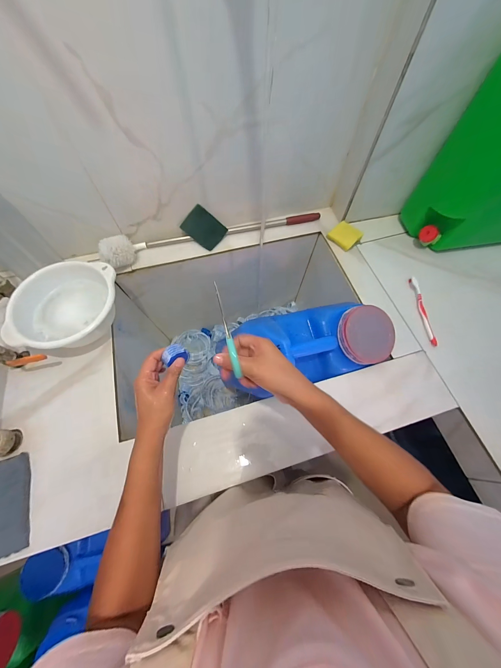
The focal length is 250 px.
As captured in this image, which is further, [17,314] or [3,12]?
[17,314]

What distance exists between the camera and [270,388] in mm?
307

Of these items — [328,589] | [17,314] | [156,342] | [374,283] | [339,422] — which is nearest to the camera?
[328,589]

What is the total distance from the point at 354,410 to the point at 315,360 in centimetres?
13.4

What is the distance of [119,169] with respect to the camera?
1.678 ft

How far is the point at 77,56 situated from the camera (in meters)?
0.373

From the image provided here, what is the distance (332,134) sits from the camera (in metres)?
0.556

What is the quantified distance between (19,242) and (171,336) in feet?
1.631

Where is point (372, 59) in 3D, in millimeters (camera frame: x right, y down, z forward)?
(233, -524, 476)

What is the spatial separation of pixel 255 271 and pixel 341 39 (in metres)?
0.539

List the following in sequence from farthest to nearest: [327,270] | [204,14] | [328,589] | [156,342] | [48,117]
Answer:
[156,342] > [327,270] > [48,117] > [204,14] > [328,589]

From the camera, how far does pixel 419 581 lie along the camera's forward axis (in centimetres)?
18.5

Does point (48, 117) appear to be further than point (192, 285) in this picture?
No

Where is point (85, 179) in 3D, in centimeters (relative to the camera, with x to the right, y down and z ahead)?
(-33.7, -31.5, 50.7)

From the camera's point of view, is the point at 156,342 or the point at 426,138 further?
the point at 156,342

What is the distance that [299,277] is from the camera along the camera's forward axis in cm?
86.9

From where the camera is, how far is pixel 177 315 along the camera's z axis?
903 millimetres

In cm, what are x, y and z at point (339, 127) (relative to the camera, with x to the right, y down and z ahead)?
(19.6, -45.4, 54.6)

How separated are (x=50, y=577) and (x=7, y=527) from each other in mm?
515

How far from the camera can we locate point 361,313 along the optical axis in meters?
0.505

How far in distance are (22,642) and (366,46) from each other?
1.610m

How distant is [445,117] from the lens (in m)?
0.512

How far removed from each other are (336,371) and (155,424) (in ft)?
1.207
